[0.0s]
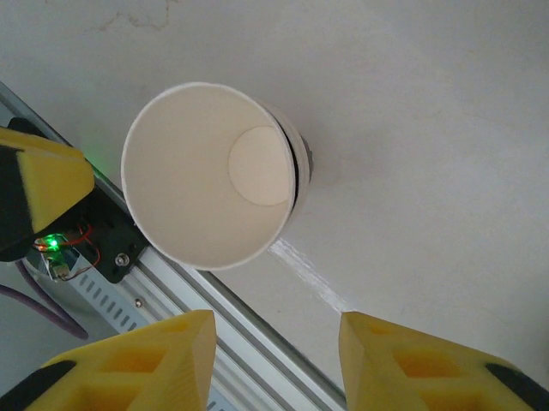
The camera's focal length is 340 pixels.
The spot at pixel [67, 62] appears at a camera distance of 33.0 cm.
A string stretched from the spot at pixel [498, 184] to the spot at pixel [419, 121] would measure 7.6 cm.
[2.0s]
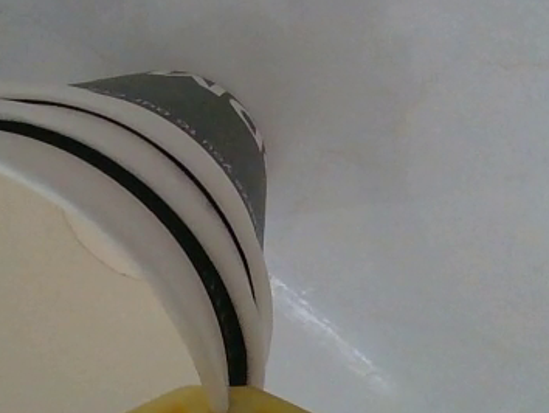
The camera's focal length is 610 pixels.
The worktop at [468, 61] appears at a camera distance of 20.1 cm.
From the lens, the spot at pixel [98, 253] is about 17.3 cm away.
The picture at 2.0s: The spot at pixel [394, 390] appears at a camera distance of 24.6 cm.
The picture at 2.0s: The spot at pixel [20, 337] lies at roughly 14.4 cm from the camera.
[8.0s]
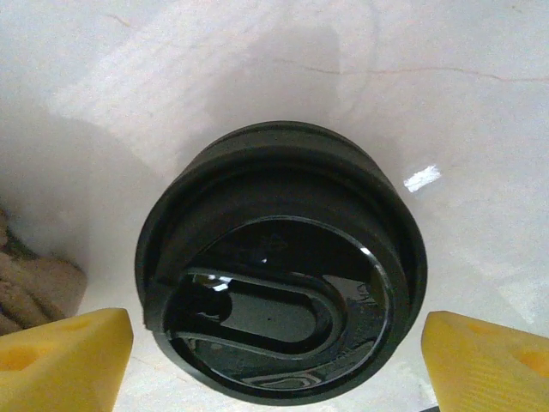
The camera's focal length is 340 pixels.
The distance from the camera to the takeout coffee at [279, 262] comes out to 8.6 cm.
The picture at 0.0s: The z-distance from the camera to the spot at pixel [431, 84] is 25.1 cm.
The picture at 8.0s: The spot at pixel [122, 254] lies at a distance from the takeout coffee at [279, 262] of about 8.2 cm.
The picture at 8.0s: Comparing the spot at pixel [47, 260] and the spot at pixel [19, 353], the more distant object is the spot at pixel [47, 260].
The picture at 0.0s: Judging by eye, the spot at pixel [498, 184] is 25.1 cm from the camera.
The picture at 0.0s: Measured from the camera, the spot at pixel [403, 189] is 27.0 cm away.
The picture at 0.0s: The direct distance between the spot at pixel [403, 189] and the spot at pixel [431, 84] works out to 8.2 cm.
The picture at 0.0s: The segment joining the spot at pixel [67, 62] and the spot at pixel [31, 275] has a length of 25.1 cm.
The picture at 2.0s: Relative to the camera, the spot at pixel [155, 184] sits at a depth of 9.8 cm.
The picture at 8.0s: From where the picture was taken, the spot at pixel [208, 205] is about 8.9 cm away.
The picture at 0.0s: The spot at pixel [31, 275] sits 39.9 cm from the camera.
